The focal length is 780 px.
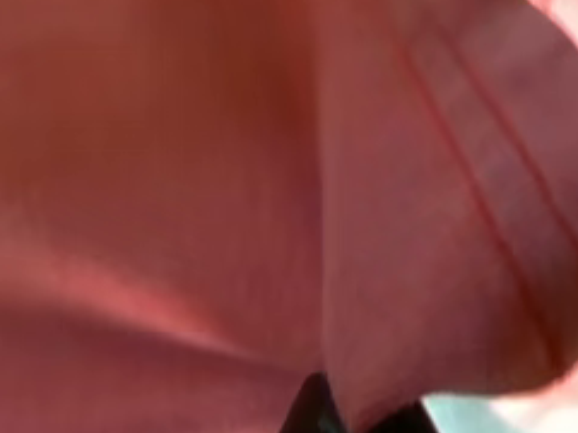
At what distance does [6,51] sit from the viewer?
293 mm

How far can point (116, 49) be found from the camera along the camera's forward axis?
291mm

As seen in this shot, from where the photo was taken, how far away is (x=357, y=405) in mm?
83

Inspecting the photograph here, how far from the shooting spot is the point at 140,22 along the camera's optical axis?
0.958 feet

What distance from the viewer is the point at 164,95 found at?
0.288 meters

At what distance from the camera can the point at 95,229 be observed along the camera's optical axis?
28.2 cm

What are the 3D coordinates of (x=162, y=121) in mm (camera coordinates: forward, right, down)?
(286, -45, -35)

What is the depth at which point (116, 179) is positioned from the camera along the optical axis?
284 mm

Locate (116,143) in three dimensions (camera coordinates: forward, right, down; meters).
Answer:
(0.286, -0.061, -0.027)

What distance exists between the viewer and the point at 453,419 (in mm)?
372

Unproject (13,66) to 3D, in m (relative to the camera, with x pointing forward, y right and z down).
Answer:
(0.293, -0.101, -0.056)

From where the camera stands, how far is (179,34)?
0.954ft
